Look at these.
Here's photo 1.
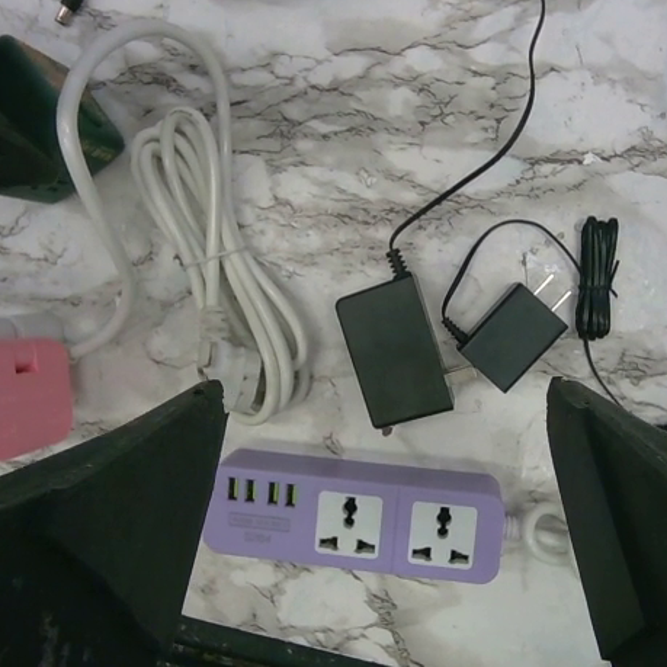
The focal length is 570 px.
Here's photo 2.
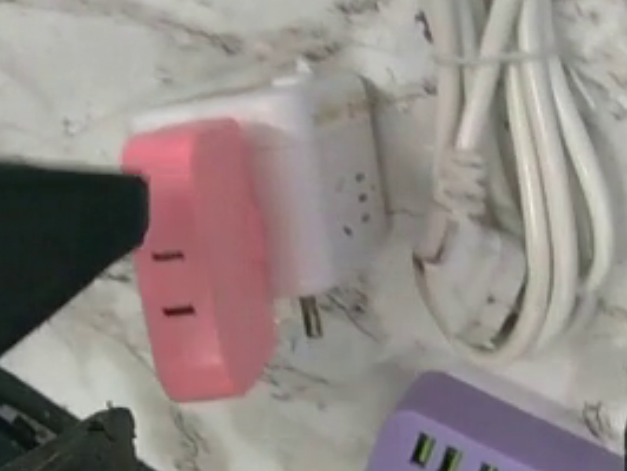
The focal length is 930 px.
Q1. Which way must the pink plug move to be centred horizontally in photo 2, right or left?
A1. right

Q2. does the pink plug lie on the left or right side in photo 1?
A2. left

